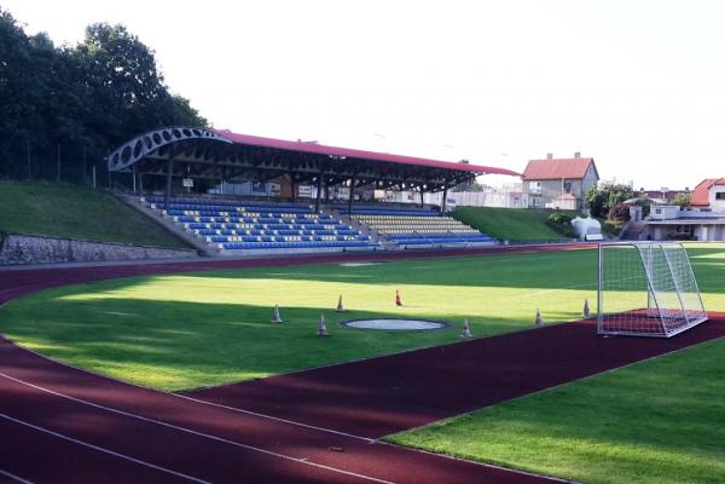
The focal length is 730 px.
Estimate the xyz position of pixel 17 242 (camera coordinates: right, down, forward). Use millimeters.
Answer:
(-18068, 32, 38250)

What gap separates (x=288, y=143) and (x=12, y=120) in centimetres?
1996

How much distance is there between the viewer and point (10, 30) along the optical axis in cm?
5431

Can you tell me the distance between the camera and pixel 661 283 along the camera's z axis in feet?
85.4

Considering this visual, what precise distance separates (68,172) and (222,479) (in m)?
51.8

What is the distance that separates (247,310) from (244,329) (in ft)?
12.5

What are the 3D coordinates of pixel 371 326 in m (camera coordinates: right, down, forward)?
(0.23, 2.15, 18.69)

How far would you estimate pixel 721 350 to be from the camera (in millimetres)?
15297

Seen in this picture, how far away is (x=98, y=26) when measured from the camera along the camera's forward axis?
65.2 meters

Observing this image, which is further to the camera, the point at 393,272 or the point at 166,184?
the point at 166,184

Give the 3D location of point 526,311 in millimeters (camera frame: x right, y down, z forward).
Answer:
(4901, 2080, 21859)

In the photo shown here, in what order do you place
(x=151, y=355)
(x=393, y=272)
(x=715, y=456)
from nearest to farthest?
(x=715, y=456)
(x=151, y=355)
(x=393, y=272)

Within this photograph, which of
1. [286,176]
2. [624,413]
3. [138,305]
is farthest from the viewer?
[286,176]

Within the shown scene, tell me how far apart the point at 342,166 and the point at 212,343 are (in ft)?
157

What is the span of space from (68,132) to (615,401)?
53.1 metres

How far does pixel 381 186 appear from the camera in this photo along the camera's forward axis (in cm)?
7425

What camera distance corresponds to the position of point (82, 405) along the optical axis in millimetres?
10562

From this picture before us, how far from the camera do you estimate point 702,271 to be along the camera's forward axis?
1505 inches

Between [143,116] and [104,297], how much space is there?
42146 millimetres

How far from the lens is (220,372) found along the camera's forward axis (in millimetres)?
13031

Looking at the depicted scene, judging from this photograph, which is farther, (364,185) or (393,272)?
(364,185)

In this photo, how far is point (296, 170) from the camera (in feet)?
202

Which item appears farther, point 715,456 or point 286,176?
point 286,176
